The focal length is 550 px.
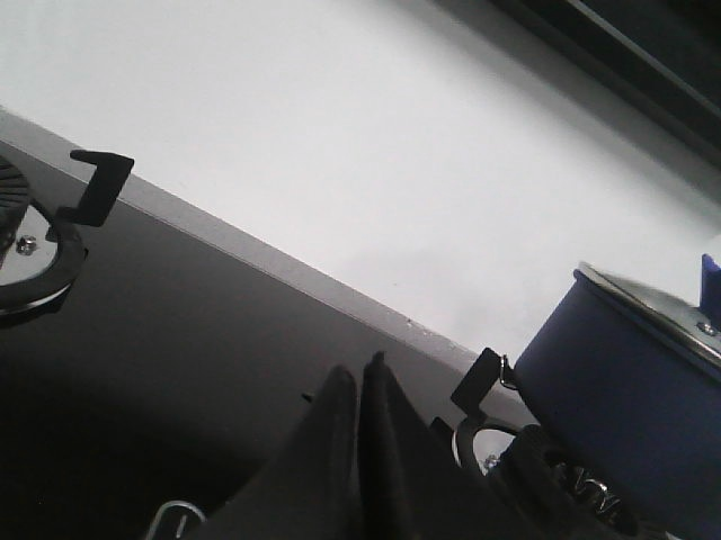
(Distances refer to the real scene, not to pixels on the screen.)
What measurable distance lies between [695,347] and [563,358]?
0.072m

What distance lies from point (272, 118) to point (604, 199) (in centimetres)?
36.4

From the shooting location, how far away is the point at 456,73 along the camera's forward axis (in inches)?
21.29

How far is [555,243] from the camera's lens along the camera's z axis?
610 millimetres

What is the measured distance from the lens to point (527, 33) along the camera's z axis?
1.752ft

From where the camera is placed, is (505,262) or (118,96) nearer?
(118,96)

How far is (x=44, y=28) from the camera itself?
0.473 meters

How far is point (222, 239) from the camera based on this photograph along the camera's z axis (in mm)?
499

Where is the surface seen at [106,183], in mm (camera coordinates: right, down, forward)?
(-154, -37, 337)

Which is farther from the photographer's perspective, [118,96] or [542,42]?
[542,42]

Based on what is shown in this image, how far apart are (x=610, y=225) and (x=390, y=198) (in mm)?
250

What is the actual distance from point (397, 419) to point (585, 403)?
0.262m

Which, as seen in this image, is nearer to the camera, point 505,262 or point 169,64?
point 169,64

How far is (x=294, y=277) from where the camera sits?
1.686ft

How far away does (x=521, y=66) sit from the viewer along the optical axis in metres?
0.548

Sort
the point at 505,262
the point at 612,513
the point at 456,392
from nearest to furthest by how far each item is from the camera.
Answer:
the point at 612,513 → the point at 456,392 → the point at 505,262

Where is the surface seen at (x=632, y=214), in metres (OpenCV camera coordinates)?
(0.298, -0.034, 0.612)

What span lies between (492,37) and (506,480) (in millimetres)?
395

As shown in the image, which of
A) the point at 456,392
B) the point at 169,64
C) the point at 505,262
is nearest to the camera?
the point at 456,392

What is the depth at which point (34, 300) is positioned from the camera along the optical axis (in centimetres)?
26.6

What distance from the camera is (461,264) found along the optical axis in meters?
0.603

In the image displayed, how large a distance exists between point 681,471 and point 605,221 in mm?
373

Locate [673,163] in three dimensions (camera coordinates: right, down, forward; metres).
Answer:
(0.336, -0.088, 0.600)
